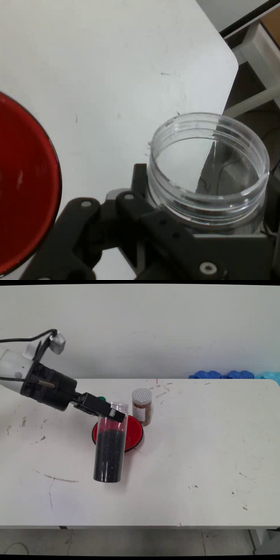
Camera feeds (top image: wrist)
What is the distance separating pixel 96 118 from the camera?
17.42 inches

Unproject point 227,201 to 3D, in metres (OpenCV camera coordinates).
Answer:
(0.038, 0.027, 0.153)

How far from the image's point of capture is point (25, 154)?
1.033ft

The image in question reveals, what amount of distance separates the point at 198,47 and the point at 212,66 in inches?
1.84

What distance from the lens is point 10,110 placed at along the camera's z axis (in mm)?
300

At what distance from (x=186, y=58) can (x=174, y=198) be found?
523 millimetres

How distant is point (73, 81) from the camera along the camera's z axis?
439mm

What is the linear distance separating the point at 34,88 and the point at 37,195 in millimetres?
142

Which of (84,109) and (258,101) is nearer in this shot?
(84,109)

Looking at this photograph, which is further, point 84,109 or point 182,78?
point 182,78

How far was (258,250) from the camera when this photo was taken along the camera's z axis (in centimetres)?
11.4

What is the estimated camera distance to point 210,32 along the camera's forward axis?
0.755 metres

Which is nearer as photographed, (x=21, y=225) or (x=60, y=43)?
(x=21, y=225)

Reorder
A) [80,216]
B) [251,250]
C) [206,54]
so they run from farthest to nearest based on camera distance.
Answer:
[206,54] > [80,216] > [251,250]

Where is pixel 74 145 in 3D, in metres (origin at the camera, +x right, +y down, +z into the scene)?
(-0.075, 0.006, 0.407)

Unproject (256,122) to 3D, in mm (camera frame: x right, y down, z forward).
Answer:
(488, -72, 1476)

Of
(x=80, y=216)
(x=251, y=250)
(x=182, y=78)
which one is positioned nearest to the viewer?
(x=251, y=250)

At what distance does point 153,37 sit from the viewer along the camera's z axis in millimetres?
595

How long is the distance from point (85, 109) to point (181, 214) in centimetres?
30.0

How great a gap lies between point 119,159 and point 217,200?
0.984 feet

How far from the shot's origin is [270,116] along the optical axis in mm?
1338

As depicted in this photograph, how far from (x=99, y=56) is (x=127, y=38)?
0.080m

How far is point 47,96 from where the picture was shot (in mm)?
404
